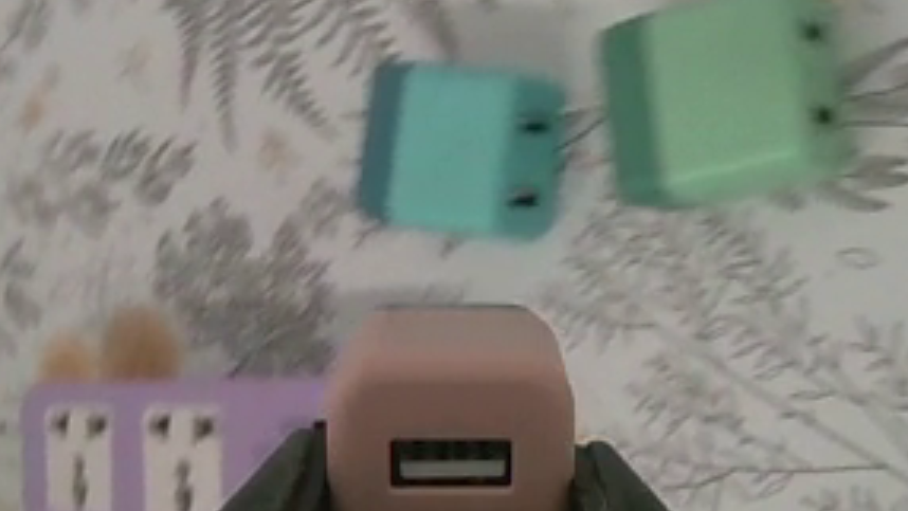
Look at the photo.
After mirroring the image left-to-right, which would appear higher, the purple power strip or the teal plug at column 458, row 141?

the teal plug

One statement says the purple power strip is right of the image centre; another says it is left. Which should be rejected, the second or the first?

the first

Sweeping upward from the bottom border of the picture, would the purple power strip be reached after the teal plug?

no

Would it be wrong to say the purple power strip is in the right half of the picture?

yes

